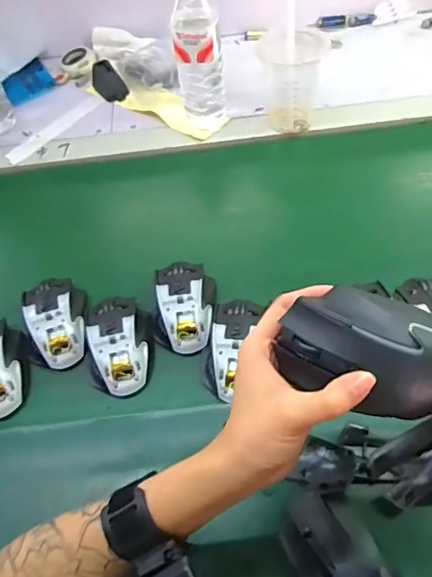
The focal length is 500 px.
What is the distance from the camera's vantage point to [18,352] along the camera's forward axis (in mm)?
560

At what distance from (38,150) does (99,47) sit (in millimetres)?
242

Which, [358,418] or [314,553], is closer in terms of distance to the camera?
[314,553]

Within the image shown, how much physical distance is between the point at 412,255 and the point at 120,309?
39.8cm

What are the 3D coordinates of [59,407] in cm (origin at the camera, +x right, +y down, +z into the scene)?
(-16.9, 12.8, 54.3)

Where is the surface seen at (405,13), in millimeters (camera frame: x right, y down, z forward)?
(339, -493, 880)

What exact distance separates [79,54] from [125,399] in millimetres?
642

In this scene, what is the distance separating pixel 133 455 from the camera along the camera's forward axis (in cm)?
52.2

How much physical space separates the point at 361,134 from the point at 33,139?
1.670 feet

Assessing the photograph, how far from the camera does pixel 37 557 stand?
0.361 meters

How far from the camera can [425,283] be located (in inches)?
21.75

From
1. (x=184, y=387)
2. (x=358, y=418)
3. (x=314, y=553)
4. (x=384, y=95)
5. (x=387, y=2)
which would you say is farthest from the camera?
(x=387, y=2)

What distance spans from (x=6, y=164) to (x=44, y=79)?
22.2 centimetres

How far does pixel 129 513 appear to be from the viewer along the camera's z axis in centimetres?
34.0

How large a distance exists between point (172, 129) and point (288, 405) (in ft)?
1.855

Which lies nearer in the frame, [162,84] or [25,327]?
[25,327]

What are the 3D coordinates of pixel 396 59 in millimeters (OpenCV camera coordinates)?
(304, -385, 828)

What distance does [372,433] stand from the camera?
0.478 m

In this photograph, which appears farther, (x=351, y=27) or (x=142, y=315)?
(x=351, y=27)

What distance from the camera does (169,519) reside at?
0.334 metres

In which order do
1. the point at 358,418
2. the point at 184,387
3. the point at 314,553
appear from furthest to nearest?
the point at 184,387 → the point at 358,418 → the point at 314,553

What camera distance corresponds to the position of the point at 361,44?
0.860m

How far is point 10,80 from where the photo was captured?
0.848m
